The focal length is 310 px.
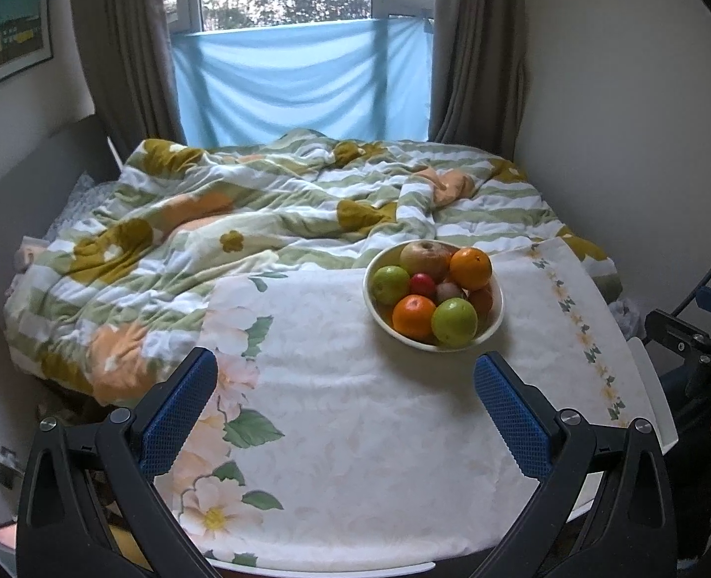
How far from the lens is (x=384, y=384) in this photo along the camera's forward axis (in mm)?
349

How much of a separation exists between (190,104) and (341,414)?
160.7cm

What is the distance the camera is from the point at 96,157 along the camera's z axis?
974 mm

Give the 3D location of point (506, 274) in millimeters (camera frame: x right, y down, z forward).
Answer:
(253, -20, 467)

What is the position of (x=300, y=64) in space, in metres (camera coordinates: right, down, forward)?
(-0.260, -1.071, 1.160)

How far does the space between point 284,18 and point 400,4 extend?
56.1 cm

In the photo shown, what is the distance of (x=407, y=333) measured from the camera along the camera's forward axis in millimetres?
357

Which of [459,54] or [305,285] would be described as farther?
[459,54]

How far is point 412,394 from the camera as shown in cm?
33.9

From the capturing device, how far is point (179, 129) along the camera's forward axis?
116.7cm

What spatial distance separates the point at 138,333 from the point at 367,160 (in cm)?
97.7

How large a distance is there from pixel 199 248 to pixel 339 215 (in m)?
0.40

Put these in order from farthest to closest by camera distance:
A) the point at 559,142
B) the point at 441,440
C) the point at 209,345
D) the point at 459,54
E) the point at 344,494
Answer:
the point at 459,54 → the point at 559,142 → the point at 209,345 → the point at 441,440 → the point at 344,494

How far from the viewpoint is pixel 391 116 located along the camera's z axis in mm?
1410

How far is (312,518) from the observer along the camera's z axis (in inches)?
9.48

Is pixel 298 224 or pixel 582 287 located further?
pixel 298 224

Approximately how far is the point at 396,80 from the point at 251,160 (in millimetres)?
884

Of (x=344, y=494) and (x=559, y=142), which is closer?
(x=344, y=494)

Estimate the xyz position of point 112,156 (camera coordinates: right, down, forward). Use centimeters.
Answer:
(-127.6, -66.5, 110.4)

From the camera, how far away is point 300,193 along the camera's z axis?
910 mm

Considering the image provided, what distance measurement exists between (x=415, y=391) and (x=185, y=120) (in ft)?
5.28

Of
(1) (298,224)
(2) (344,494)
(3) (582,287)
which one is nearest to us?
(2) (344,494)

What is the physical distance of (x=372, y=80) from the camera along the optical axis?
1.26m
